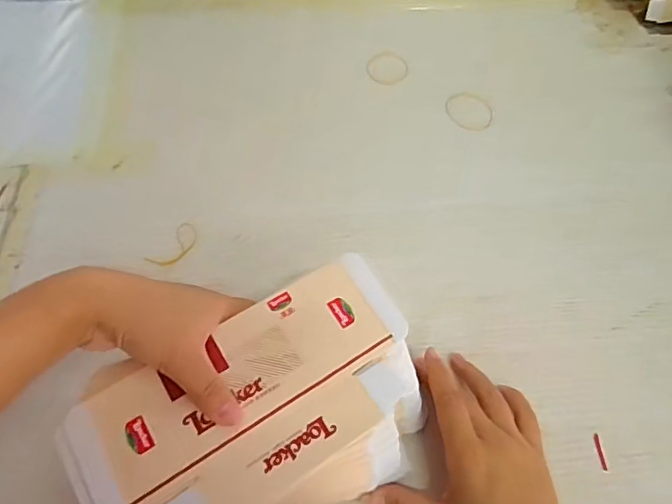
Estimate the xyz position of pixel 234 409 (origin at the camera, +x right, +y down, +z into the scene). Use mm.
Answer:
(-55, 87, 277)

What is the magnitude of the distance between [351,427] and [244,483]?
0.06 metres

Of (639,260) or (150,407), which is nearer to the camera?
(150,407)

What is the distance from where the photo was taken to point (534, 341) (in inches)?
15.03

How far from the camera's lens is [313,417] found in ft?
0.93

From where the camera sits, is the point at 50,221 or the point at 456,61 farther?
the point at 456,61

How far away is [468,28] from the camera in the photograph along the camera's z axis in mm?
567

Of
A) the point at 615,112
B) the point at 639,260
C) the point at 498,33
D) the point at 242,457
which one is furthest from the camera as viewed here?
the point at 498,33

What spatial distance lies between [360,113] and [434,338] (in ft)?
0.84

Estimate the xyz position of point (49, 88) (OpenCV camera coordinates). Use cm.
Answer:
(-29.3, -16.7, 51.6)

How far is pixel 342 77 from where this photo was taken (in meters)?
0.53

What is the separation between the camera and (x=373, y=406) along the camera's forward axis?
287 mm

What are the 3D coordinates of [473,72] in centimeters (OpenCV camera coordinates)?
(15.3, -19.8, 53.5)

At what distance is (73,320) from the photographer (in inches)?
10.11

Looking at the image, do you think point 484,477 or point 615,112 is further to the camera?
point 615,112

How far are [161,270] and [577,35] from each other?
52.8 cm

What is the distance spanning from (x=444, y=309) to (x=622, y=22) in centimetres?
47.8

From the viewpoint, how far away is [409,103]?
0.53 m

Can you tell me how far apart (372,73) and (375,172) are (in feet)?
0.43

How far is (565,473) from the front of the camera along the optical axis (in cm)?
33.4

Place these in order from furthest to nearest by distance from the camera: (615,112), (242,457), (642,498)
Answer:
(615,112)
(642,498)
(242,457)

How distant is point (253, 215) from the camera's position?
0.44 metres

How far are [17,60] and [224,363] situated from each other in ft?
1.48
